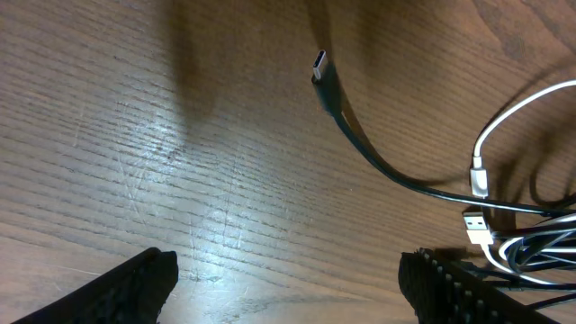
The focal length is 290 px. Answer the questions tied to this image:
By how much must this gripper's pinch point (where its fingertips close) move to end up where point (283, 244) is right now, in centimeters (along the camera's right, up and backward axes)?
(-0.3, -1.7, -8.6)

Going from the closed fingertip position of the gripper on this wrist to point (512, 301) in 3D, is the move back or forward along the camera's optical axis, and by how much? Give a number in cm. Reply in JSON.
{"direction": "back", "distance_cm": 3.2}

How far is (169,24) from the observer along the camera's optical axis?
0.410 feet

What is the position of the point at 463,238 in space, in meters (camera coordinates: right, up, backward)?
(0.124, -0.054, -0.208)

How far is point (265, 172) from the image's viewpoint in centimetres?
16.0

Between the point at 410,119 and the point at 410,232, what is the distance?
0.08 m

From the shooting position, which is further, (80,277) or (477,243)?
(477,243)

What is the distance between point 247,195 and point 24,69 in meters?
0.11

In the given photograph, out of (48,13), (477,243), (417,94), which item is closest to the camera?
(48,13)

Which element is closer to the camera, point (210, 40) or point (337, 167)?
point (210, 40)

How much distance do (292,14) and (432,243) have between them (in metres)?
0.17

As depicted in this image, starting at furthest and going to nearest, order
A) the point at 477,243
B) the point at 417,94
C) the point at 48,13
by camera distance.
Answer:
1. the point at 477,243
2. the point at 417,94
3. the point at 48,13

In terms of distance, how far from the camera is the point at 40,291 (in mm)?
162

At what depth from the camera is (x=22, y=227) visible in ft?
0.48

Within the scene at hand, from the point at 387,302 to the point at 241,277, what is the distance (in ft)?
0.38

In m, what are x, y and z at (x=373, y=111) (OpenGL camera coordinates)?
(0.045, 0.028, -0.157)

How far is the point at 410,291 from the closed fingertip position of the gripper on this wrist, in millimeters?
44

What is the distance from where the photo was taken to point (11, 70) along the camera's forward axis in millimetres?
121

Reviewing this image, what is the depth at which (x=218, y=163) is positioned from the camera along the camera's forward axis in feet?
0.50

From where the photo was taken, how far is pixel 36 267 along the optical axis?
15.7cm

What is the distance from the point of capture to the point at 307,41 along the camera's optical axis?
0.452 feet

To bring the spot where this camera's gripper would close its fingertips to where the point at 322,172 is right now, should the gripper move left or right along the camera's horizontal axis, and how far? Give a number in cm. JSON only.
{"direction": "right", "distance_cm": 1.9}

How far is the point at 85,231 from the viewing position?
0.505 ft

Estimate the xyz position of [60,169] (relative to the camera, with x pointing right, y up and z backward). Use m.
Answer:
(-0.111, -0.003, -0.139)

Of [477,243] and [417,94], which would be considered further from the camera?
[477,243]

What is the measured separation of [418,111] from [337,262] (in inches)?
4.25
